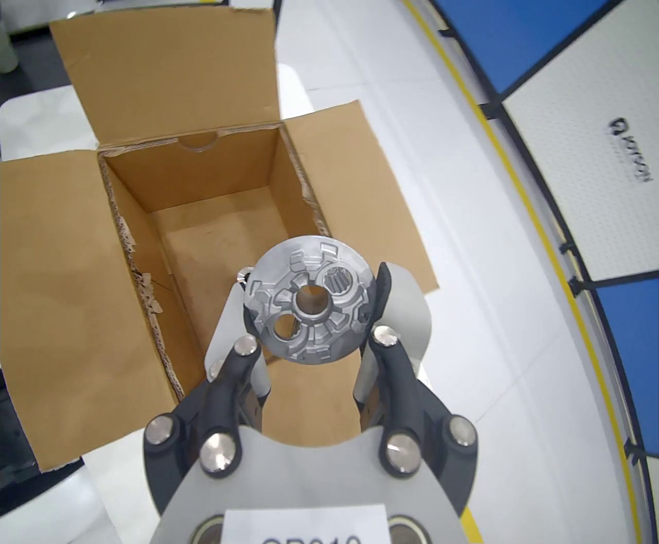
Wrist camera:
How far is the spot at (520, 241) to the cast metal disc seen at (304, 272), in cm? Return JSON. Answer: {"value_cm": 203.0}
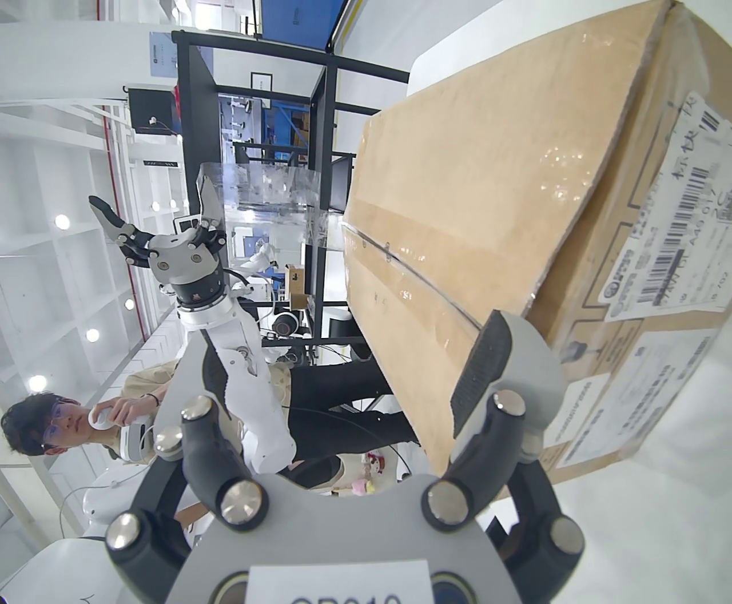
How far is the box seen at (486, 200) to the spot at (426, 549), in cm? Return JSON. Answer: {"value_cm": 13.6}
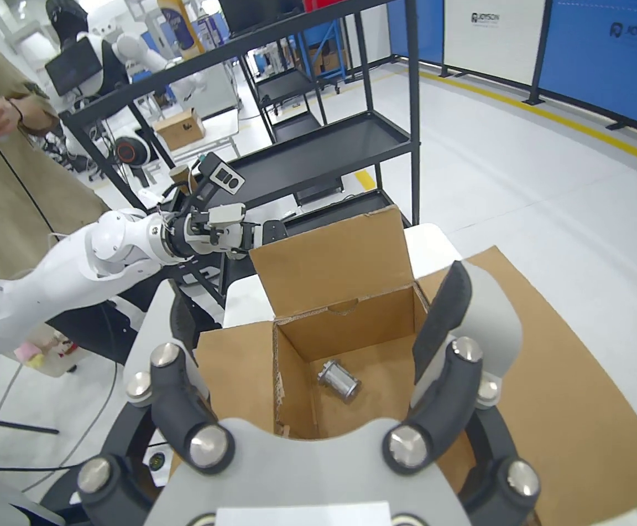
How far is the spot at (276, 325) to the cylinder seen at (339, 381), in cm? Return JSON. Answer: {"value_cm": 14.5}
